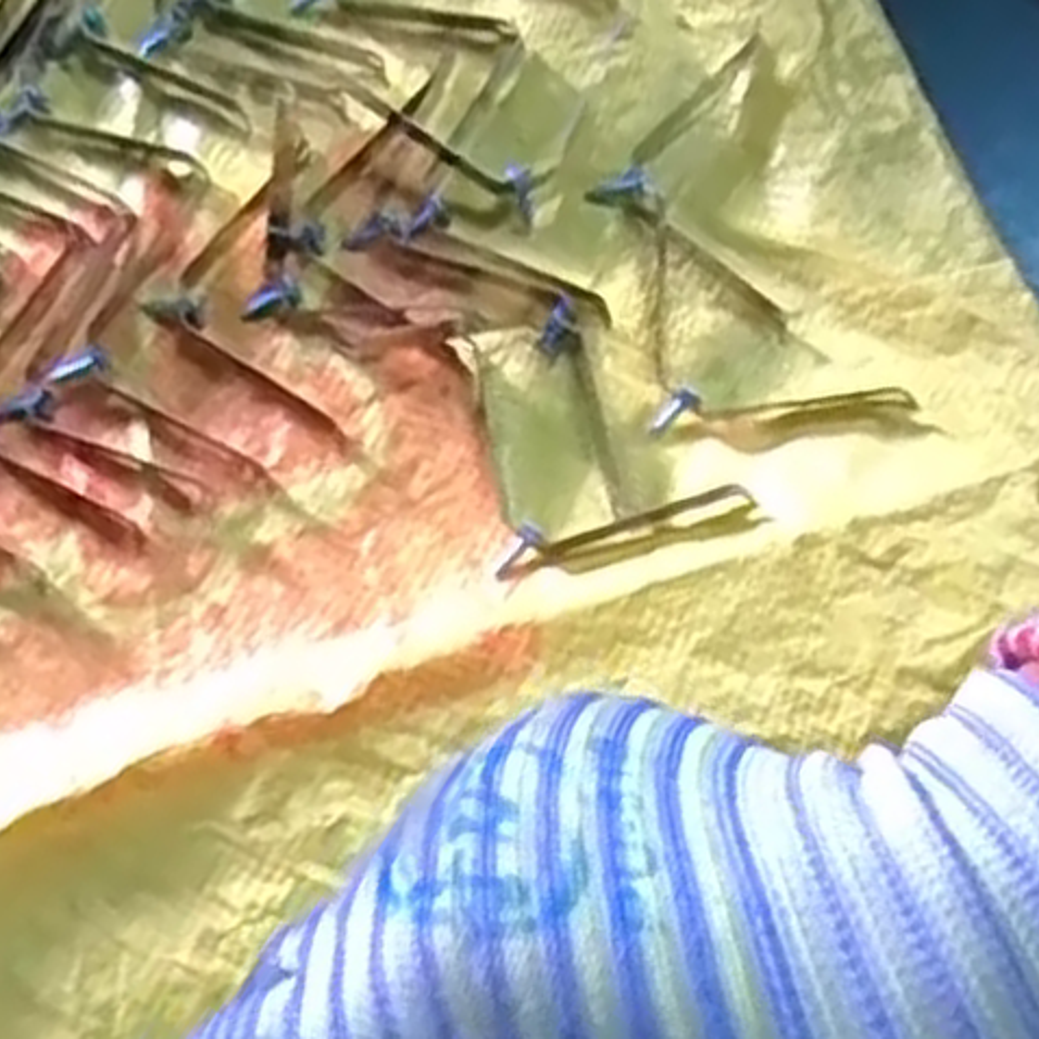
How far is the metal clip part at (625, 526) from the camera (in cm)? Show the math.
Opposite edges: (496, 569), (754, 495)
Real size ≈ 6.0 cm
Size in the image = √((754 - 496)² + (569 - 495)²) = 268 px
Focal length ≈ 1530 px
Depth = focal length · real size / size in the image = 1530 · 6.0 / 268 = 34.3 cm
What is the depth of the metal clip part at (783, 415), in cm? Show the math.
Opposite edges: (649, 420), (908, 418)
Real size ≈ 5.9 cm
Size in the image = √((908 - 649)² + (420 - 418)²) = 259 px
Depth = focal length · real size / size in the image = 1530 · 5.9 / 259 = 34.9 cm
